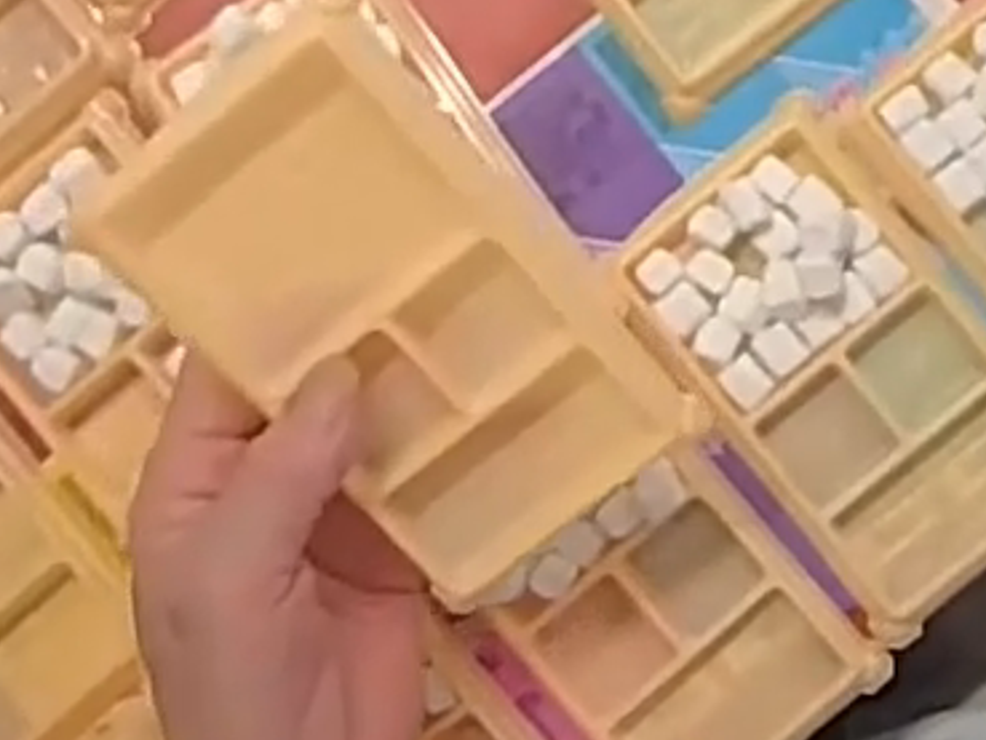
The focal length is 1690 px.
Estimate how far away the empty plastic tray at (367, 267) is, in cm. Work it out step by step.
Endpoints: (193, 100), (591, 510)
Physical size ~ 13.3 cm
Size in pixels = sqrt((591 - 193)**2 + (510 - 100)**2) = 571 px
Distance from the camera = focal length * physical size / size in pixels = 1690 * 13.3 / 571 = 39.4 cm
